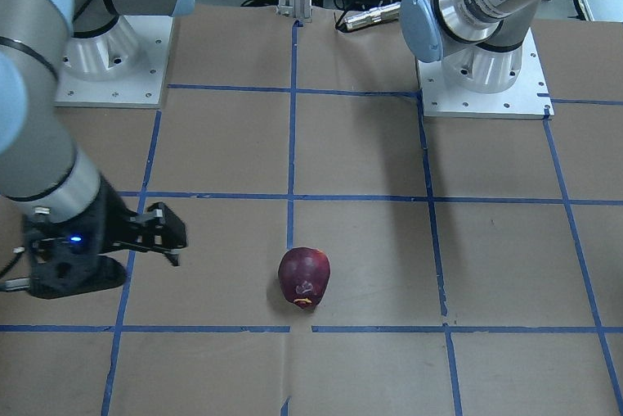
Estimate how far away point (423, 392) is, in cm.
81.2
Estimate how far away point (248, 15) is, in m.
1.186
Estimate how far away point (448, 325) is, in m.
0.867
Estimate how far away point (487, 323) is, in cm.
87.2
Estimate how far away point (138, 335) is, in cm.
83.7
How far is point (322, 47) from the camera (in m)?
1.152
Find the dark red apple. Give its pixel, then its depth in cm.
(302, 272), 82.8 cm
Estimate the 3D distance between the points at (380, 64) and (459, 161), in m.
0.270
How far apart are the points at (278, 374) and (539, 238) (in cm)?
48.5
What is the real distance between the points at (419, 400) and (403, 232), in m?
0.278
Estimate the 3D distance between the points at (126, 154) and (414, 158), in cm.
50.9
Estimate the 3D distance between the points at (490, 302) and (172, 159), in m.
0.588
